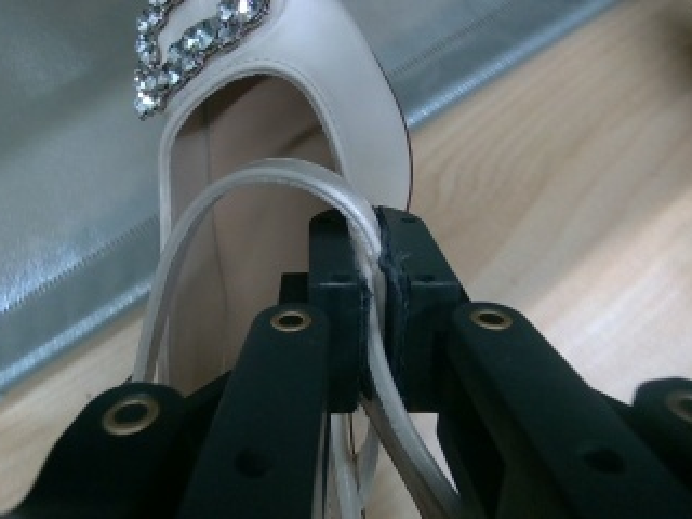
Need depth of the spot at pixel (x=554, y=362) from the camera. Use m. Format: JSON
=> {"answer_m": 0.069}
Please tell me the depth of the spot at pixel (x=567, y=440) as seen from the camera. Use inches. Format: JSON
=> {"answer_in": 2.2}
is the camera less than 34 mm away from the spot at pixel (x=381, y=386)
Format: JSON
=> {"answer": false}
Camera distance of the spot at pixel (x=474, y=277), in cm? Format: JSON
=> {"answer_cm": 19.5}
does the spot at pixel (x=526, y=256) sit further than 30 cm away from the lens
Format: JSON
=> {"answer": false}
